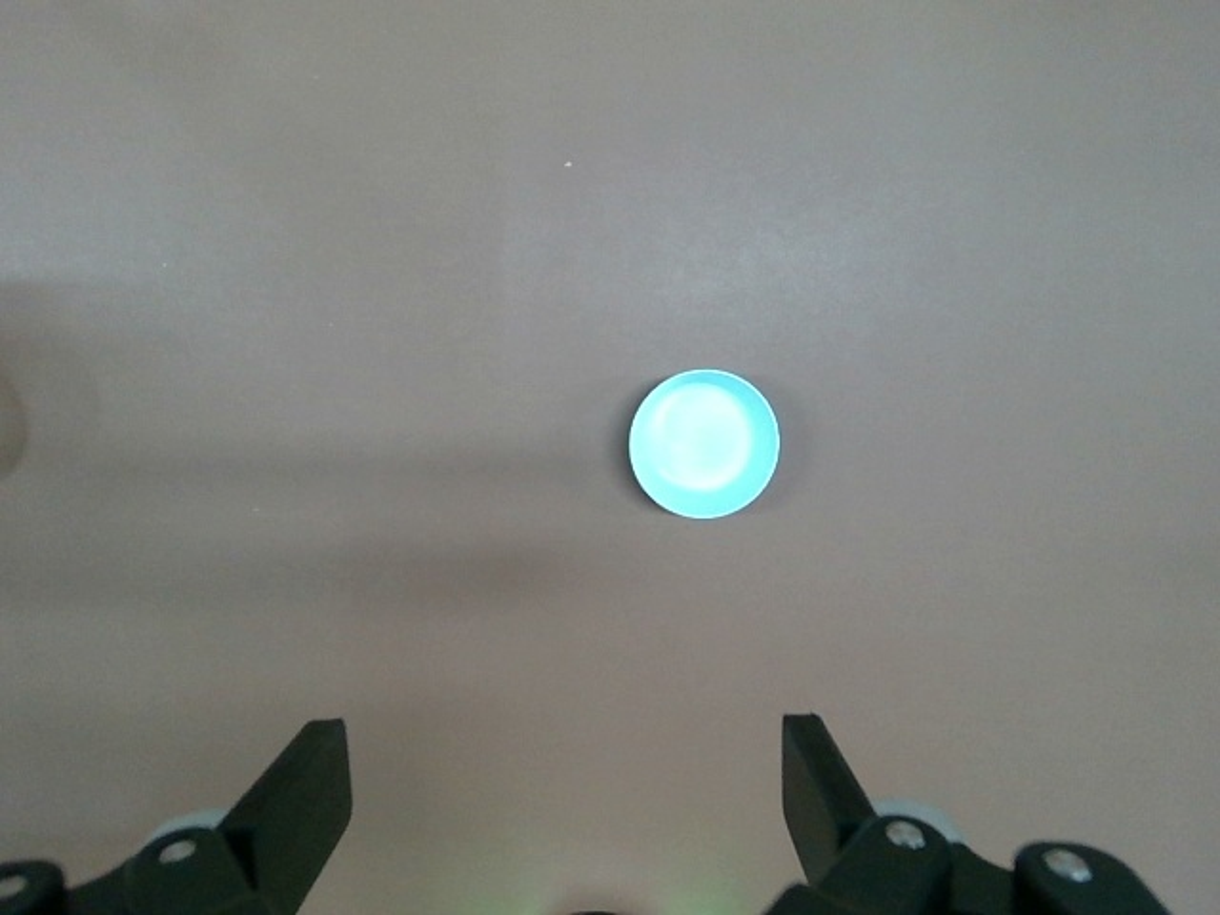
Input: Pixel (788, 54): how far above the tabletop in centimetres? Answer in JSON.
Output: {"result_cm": 0.0}
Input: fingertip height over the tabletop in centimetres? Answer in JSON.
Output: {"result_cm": 46.8}
